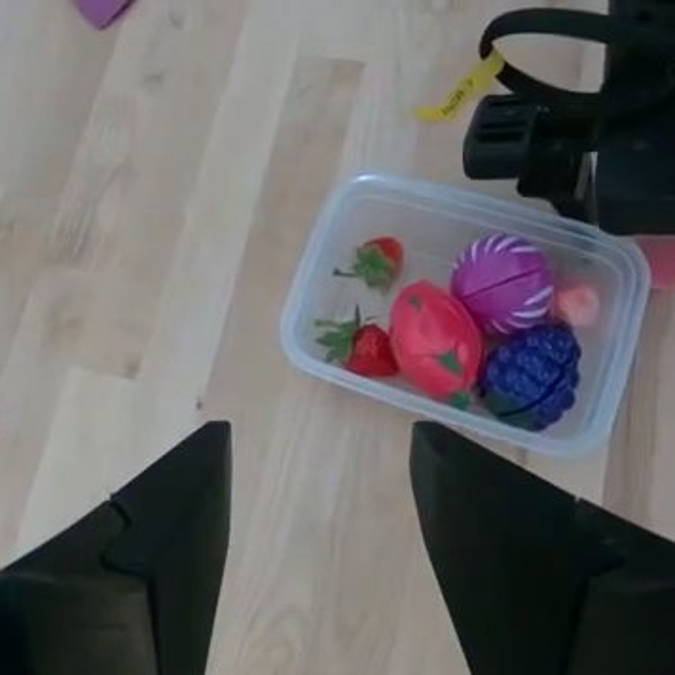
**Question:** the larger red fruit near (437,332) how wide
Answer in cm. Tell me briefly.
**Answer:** Around 5.4 centimeters, I'd say.

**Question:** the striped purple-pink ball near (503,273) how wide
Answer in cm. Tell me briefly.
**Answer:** Around 5.4 centimeters, I'd say.

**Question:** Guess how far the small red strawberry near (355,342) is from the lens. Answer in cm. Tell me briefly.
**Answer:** 35.2 centimeters.

